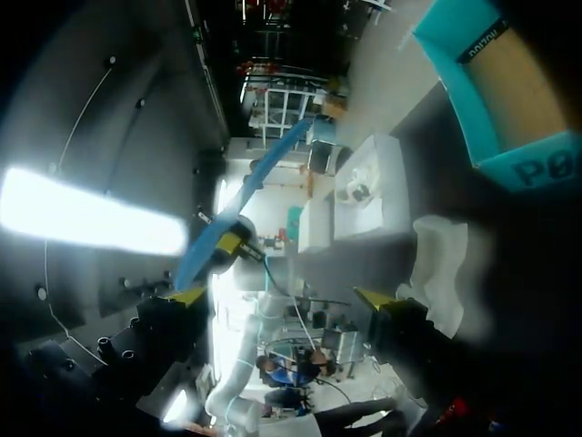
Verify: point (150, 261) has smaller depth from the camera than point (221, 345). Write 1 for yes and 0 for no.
1
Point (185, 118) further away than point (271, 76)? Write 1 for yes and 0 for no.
1
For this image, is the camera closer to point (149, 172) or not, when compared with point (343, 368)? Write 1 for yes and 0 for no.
0
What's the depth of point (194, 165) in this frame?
4.38 m.
